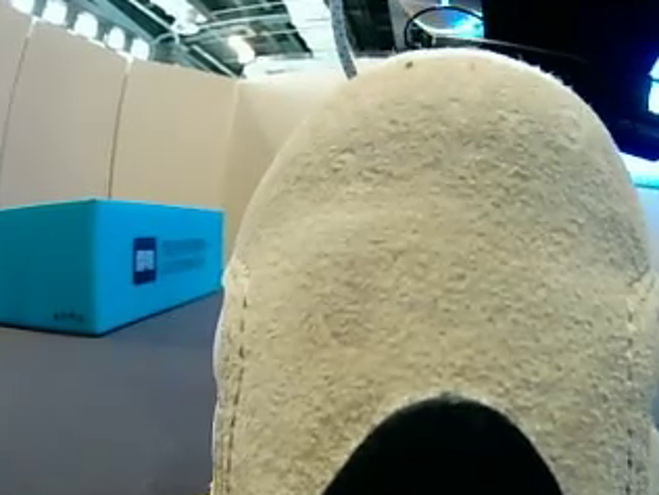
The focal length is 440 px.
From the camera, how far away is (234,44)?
5.787 meters

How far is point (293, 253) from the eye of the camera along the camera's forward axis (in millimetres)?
77

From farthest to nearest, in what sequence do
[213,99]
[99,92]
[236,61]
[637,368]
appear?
1. [236,61]
2. [213,99]
3. [99,92]
4. [637,368]

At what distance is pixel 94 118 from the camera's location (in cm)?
216.3

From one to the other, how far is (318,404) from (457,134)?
5.1 centimetres

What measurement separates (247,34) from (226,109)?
364.3 centimetres

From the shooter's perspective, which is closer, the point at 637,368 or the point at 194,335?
the point at 637,368

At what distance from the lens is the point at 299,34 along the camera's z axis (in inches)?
223.40

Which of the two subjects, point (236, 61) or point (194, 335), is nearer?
point (194, 335)

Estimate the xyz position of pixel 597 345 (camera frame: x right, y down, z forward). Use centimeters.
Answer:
(4.2, 1.5, 6.0)

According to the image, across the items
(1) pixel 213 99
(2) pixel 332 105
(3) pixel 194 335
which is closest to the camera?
(2) pixel 332 105

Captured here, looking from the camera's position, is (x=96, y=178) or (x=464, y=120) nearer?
(x=464, y=120)

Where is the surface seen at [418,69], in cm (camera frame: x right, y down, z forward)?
(1.5, -3.5, 8.0)

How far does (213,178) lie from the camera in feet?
9.051

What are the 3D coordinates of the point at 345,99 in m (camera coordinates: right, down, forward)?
(0.002, -0.030, 0.086)

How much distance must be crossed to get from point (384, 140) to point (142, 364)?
333 mm

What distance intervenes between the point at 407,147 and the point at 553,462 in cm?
5.8

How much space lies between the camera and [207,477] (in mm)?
178

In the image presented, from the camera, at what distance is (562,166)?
0.228 feet

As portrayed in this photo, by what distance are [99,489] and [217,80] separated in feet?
9.414

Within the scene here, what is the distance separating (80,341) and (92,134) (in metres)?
2.222

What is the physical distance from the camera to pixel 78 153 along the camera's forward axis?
6.949ft

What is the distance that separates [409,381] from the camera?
0.063 m
